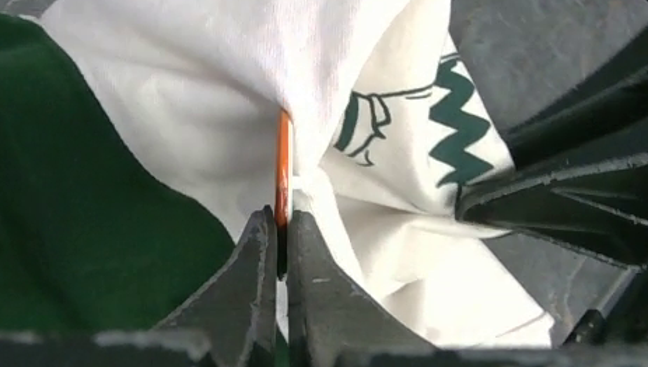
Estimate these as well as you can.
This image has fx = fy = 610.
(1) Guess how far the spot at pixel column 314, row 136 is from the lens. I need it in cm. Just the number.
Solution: 16.3
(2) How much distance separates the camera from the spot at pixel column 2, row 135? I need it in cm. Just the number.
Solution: 22.4
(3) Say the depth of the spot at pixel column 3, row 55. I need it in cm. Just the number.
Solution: 23.1
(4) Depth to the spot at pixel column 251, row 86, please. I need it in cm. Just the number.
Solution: 17.1
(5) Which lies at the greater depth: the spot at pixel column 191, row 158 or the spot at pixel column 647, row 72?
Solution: spot at pixel column 647, row 72
